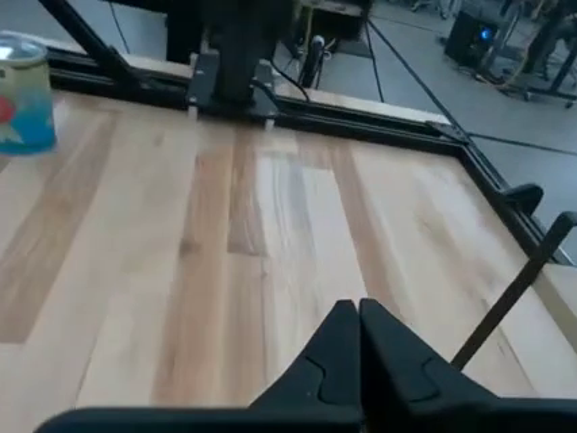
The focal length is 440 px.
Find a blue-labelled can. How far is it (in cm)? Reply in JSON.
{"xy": [10, 94], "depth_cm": 41.8}
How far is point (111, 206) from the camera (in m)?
0.428
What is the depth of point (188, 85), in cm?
65.2
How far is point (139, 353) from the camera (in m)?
0.310
